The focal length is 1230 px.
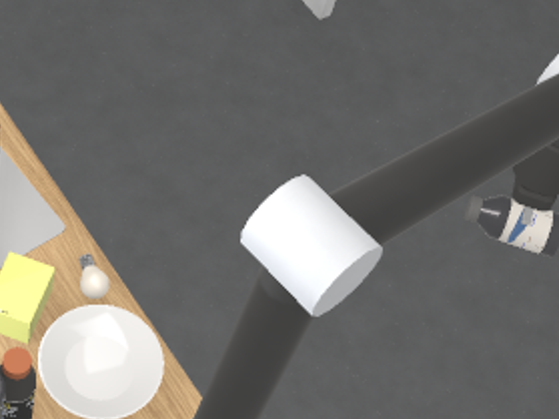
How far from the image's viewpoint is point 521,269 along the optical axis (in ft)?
8.807

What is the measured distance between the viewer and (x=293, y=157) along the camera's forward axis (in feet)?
8.931

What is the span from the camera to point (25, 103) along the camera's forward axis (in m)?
2.651

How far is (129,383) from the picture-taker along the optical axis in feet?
4.635

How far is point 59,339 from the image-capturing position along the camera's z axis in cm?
141.3

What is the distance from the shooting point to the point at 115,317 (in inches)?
56.70
